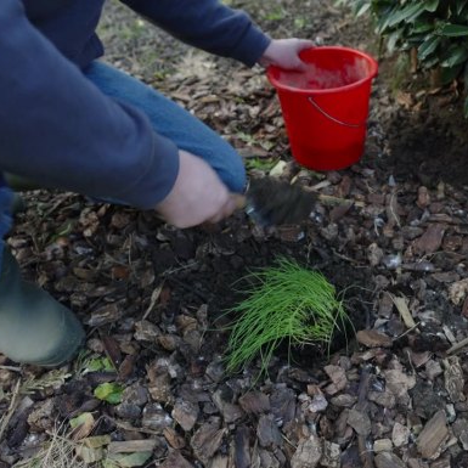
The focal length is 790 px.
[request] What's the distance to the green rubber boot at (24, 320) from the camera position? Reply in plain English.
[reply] 1.55 metres.
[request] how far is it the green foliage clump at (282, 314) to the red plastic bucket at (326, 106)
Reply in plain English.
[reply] Just about 0.55 metres.
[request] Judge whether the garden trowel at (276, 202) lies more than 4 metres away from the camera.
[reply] No.
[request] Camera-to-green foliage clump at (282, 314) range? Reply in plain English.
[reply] 1.65 metres from the camera.
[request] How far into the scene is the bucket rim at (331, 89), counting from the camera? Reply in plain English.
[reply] About 1.89 metres from the camera.
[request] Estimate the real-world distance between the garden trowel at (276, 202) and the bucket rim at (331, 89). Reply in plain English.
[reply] Close to 0.36 metres.
